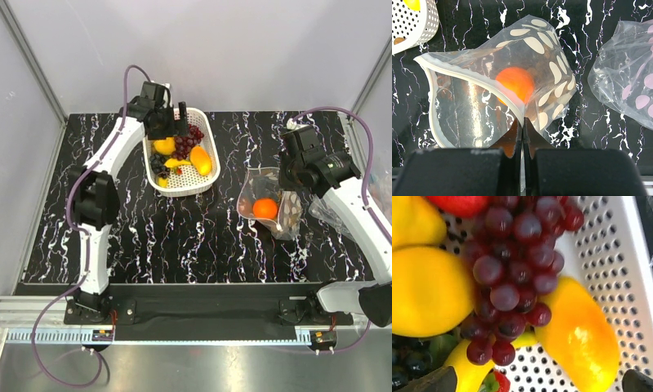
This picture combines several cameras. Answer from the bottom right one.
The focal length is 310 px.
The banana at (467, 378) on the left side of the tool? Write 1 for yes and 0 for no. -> 1
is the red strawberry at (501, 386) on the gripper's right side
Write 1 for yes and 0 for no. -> 0
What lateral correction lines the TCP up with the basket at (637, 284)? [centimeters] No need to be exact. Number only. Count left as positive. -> -8
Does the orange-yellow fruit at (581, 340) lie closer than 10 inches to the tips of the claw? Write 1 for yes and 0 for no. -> 1
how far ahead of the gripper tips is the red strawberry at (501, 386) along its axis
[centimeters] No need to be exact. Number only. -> 6
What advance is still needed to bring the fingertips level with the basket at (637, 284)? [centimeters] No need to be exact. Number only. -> 11
